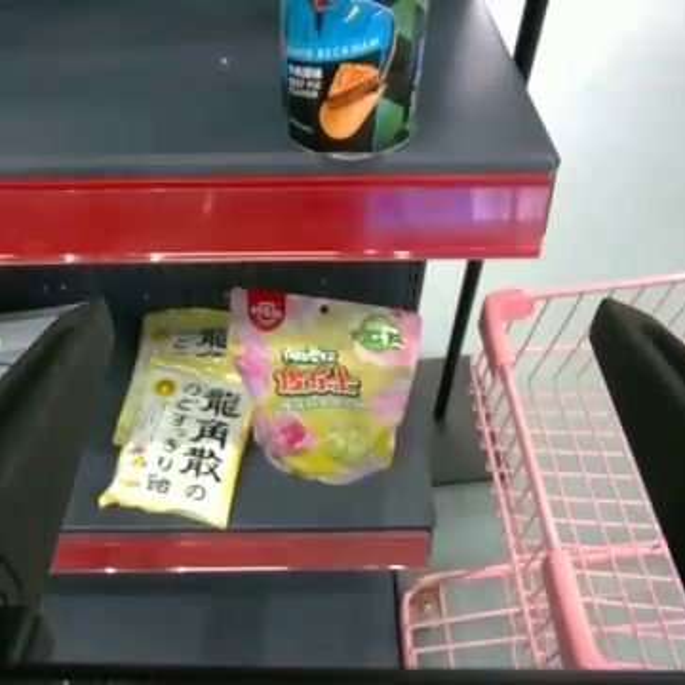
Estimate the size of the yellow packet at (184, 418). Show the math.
True size ≈ 16.9 cm
Endpoints: (163, 513), (197, 364)
Size in the image = √((197 - 163)² + (513 - 364)²) = 153 px
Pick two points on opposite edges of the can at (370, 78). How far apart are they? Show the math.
True size ≈ 5.8 cm
Endpoints: (284, 78), (419, 78)
Size in the image = 419 - 284 = 135 px
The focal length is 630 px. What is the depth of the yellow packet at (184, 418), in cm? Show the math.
Distance = focal length × true size / size in the image = 630 × 16.9 / 153 = 69.6 cm
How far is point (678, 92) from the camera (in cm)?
218.0
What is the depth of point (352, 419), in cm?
57.7
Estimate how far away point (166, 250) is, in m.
0.297
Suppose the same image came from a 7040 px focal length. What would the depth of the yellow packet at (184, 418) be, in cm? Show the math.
Distance = focal length × true size / size in the image = 7040 × 16.9 / 153 = 777.6 cm
